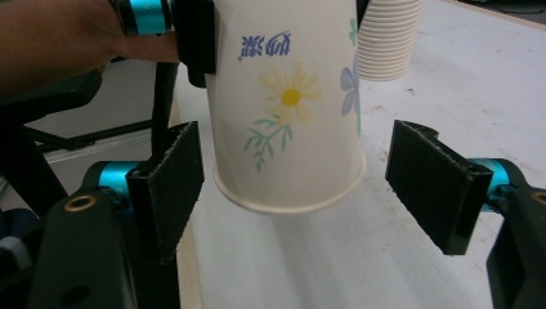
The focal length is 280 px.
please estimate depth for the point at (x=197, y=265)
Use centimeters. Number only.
19.2
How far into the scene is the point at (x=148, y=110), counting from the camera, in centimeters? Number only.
164.2
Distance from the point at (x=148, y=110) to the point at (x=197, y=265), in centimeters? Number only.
163.5
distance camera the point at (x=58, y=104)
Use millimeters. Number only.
342
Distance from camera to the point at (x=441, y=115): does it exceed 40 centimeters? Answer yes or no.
No
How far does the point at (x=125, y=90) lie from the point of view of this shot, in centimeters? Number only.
185.9
